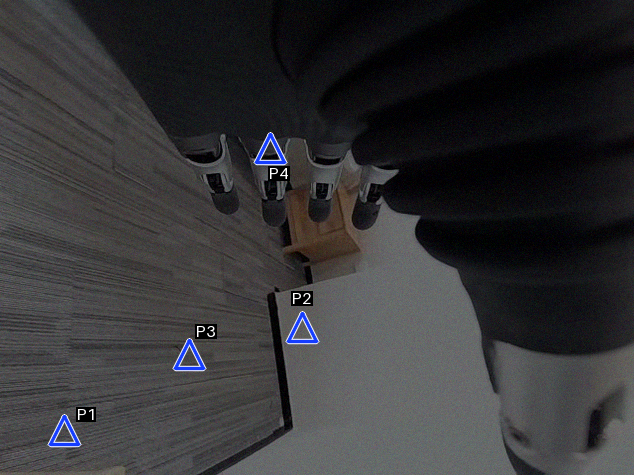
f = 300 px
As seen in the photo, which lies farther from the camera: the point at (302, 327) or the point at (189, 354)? The point at (302, 327)
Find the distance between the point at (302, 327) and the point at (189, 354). 57.8 cm
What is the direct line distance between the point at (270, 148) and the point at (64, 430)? 74.1 cm
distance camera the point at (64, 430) 55.9 cm
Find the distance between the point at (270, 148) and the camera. 12.7 cm
